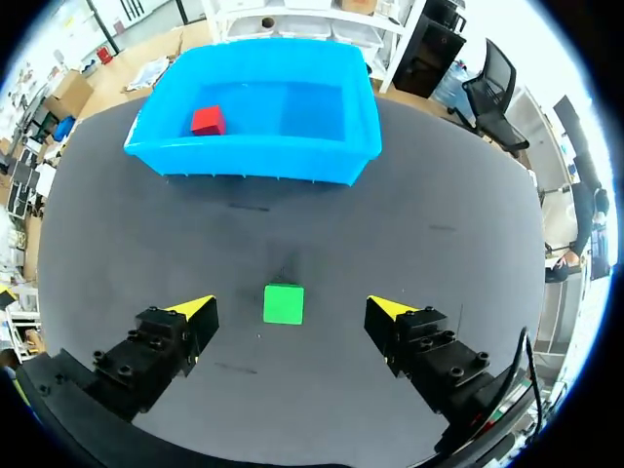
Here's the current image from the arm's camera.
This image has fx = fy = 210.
1. How far away from the viewer does the blue plastic box seen at x=249, y=159 sit? (Unit: centimetres) A rough figure will do. Format: JSON
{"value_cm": 16}
2. In terms of distance to the camera, which is greater: point x=192, y=345 or the green cube seen at x=284, y=303? Format: JSON
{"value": "green cube seen at x=284, y=303"}
3. need distance the green cube seen at x=284, y=303 to the blue plastic box seen at x=249, y=159
(Unit: centimetres) A rough figure will do. Format: JSON
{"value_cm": 12}
4. Point x=194, y=263 is how far from the camera? (Unit: centimetres) A rough figure will do. Format: JSON
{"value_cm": 18}
